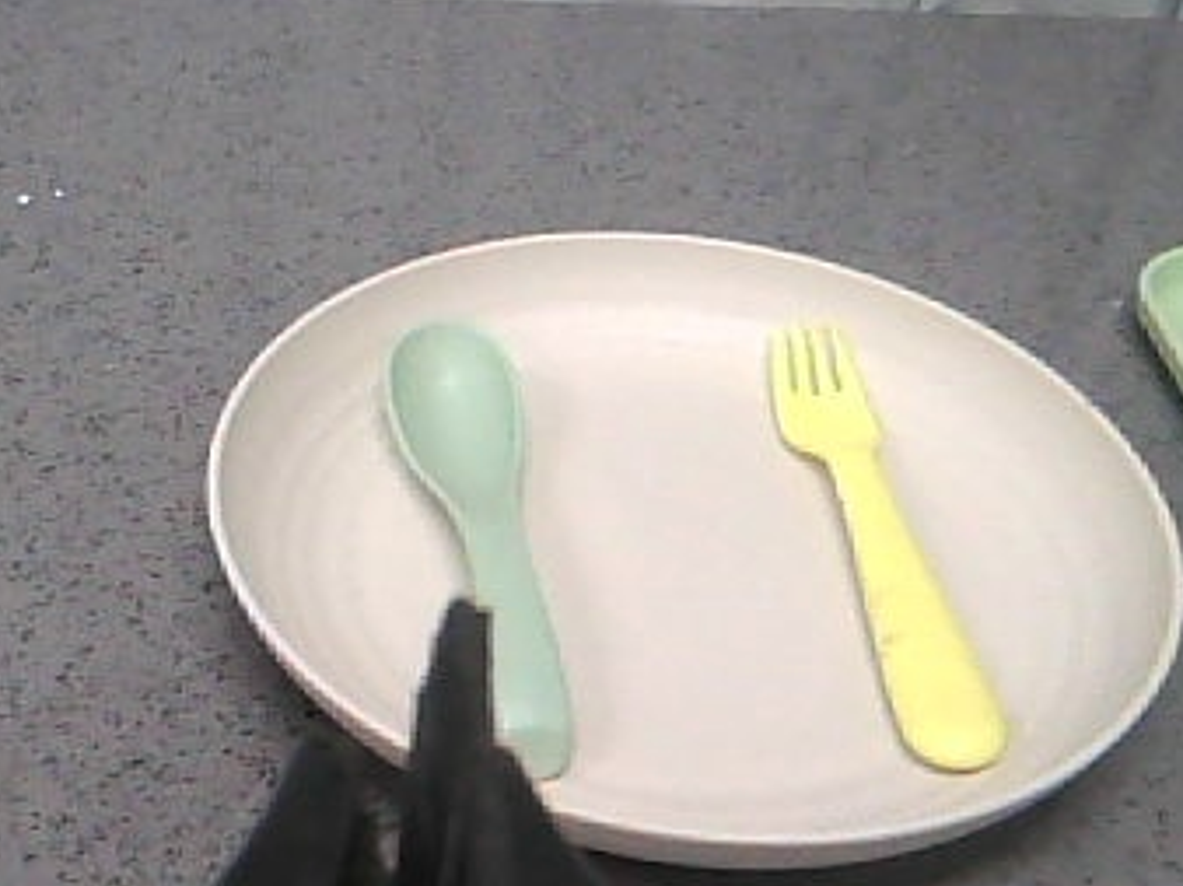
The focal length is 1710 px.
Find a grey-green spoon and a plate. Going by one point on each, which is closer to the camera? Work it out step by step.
Grey-green spoon: at (456, 393), depth ≈ 44.1 cm
Plate: at (736, 744), depth ≈ 37.7 cm
Depths: 37.7 < 44.1
Answer: plate
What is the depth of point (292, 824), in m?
0.106
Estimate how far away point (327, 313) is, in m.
0.452
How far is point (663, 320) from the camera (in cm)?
48.8
